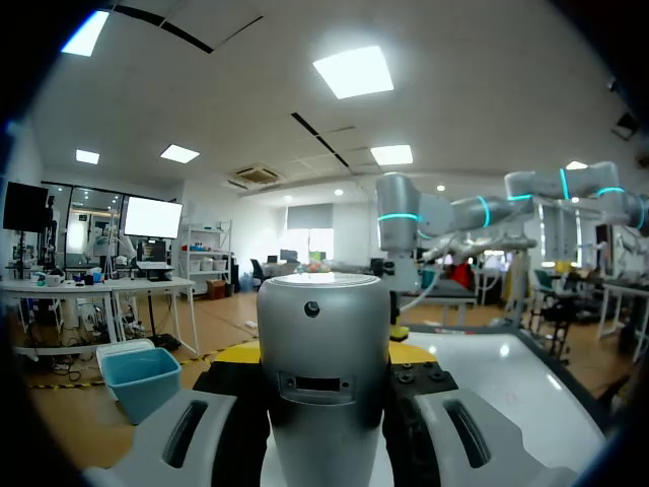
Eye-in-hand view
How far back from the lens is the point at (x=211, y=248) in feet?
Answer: I'd estimate 14ft.
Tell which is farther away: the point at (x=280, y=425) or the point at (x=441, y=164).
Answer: The point at (x=441, y=164) is the more distant one.
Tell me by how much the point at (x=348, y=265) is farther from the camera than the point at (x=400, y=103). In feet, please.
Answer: Close to 10ft.
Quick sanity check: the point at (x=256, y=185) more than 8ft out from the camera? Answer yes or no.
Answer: yes
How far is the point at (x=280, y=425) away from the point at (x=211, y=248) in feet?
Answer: approx 17ft
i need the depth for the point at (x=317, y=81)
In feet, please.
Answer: The camera is 5ft from the point at (x=317, y=81).
